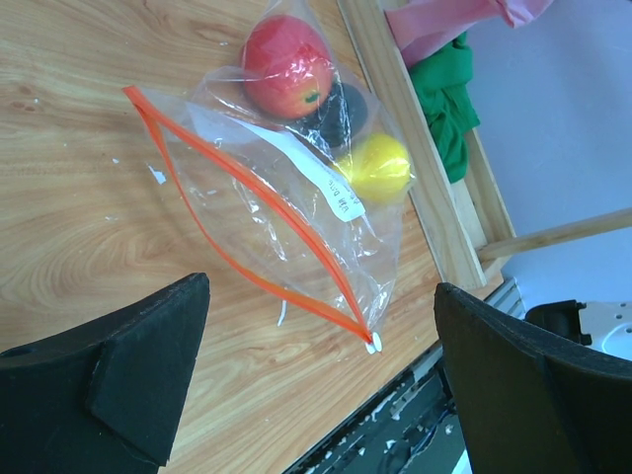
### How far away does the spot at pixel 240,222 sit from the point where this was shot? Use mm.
308

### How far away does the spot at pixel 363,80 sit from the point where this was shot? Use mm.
533

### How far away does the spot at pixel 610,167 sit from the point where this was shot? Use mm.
652

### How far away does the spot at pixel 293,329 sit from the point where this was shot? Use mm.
317

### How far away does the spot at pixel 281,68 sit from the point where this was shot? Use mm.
301

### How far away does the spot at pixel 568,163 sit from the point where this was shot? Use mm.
688

